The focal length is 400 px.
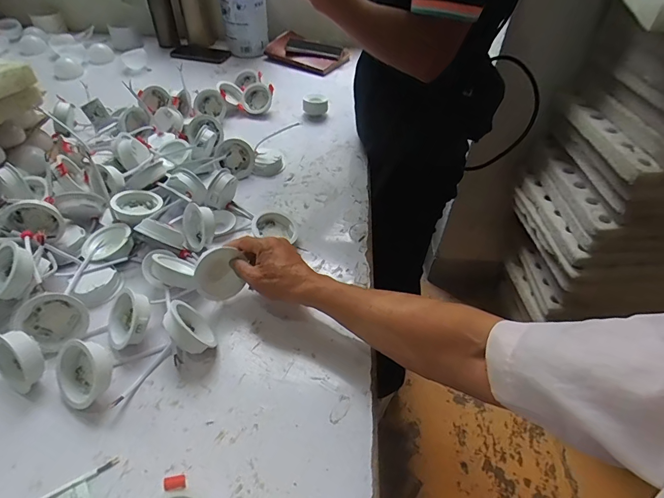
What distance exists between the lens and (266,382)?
46.6cm

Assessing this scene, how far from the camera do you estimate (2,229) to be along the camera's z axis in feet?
1.769

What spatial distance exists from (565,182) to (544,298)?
0.336m

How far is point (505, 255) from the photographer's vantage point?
4.243ft

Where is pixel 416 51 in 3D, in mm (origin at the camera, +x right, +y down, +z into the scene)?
(121, -283, 567)

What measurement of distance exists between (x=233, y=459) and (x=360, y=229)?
38.2 cm

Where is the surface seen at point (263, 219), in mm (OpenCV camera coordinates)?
(-109, -47, 627)

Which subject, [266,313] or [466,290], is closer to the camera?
[266,313]

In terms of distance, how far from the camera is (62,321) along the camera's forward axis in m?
0.495

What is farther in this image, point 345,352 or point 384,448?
point 384,448

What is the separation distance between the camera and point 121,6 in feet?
4.014

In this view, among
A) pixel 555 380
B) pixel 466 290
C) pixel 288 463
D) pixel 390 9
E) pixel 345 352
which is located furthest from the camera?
pixel 466 290

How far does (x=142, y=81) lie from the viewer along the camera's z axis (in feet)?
3.470

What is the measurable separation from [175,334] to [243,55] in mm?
959

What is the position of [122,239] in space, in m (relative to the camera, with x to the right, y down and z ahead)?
(-0.315, -0.014, 0.595)

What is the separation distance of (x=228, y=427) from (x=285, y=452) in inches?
2.68

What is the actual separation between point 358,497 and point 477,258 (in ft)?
3.650

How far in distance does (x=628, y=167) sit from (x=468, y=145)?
30.4 centimetres

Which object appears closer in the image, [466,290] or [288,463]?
[288,463]

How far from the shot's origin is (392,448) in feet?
3.657

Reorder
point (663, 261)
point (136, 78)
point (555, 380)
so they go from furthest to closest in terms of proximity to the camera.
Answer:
point (136, 78) → point (663, 261) → point (555, 380)

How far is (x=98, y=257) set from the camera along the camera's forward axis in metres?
0.572

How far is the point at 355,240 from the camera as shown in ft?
2.089
